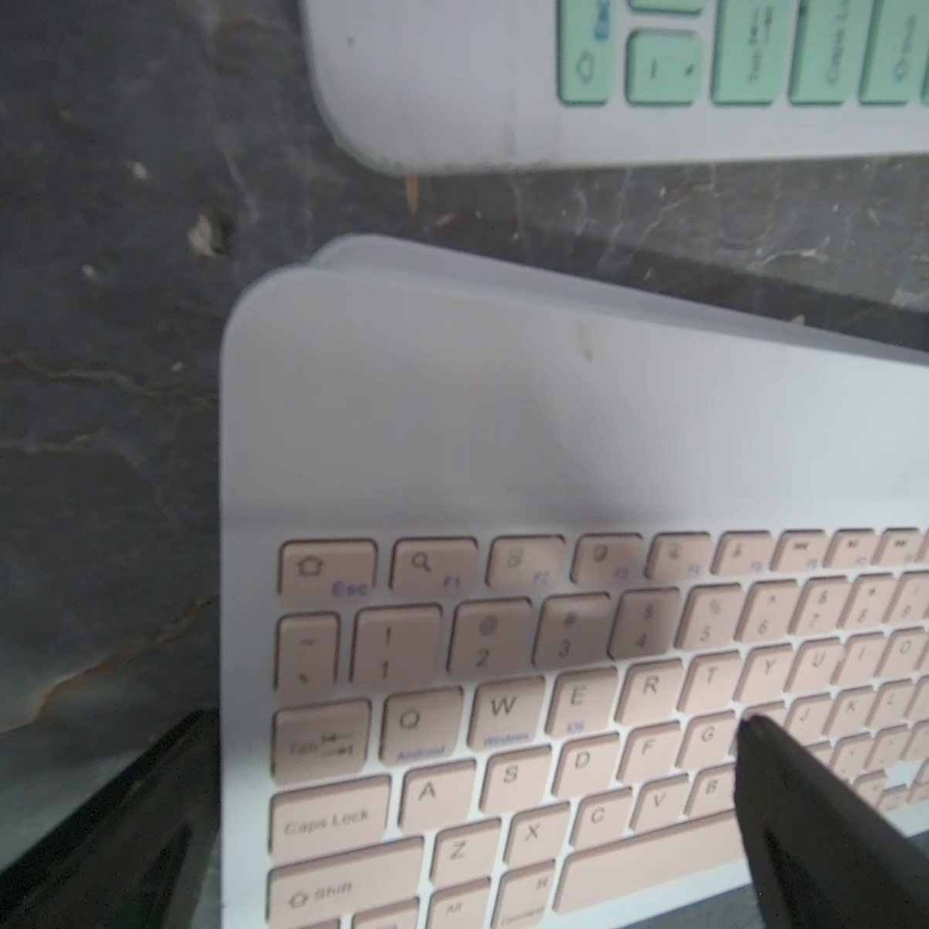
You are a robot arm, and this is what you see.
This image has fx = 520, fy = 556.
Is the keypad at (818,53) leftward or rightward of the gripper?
Right
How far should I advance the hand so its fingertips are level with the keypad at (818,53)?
5.0cm
